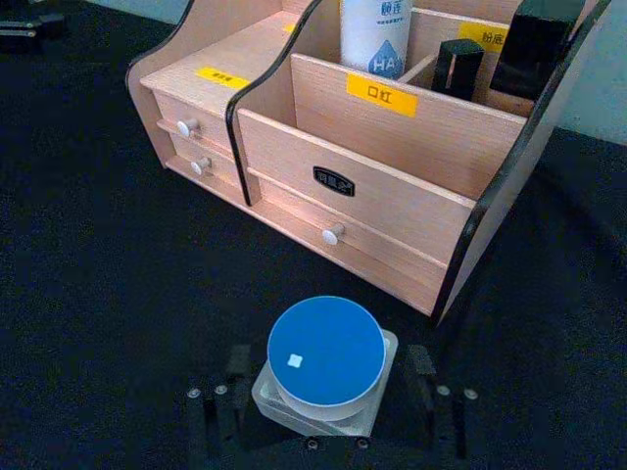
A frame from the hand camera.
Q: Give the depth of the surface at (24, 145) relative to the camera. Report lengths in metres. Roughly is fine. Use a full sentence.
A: The camera is separated from the surface at (24, 145) by 0.40 metres.
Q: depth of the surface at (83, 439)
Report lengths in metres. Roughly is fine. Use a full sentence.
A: The camera is separated from the surface at (83, 439) by 0.21 metres.
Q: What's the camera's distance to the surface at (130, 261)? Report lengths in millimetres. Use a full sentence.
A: The estimated depth of the surface at (130, 261) from the camera is 286 millimetres.
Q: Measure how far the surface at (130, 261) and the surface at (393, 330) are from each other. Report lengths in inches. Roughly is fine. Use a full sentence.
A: distance from the surface at (130, 261) to the surface at (393, 330) is roughly 8 inches
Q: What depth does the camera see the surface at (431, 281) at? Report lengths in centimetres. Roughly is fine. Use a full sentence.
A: From where the picture was taken, the surface at (431, 281) is about 24 centimetres away.
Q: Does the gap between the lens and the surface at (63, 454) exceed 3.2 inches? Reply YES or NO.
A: YES
